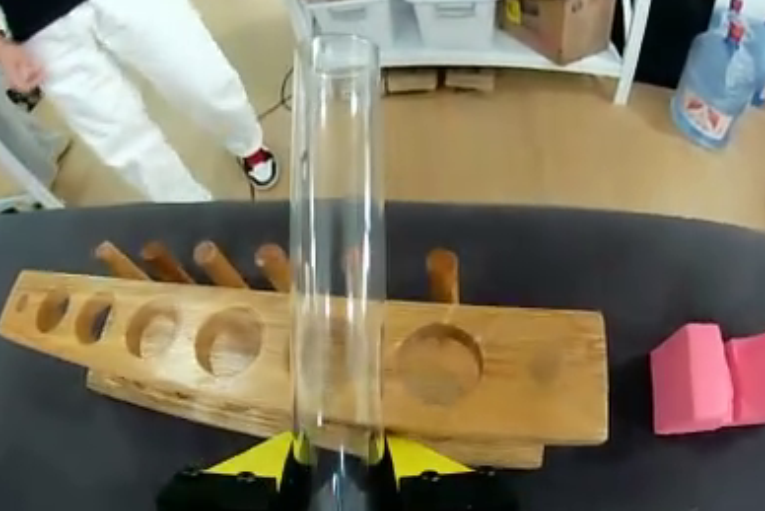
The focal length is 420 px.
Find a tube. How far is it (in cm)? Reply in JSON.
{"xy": [340, 168], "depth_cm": 10.9}
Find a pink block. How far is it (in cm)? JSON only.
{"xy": [689, 365], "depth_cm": 12.8}
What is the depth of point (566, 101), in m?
1.238
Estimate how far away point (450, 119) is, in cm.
129.7
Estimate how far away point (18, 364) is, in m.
0.238
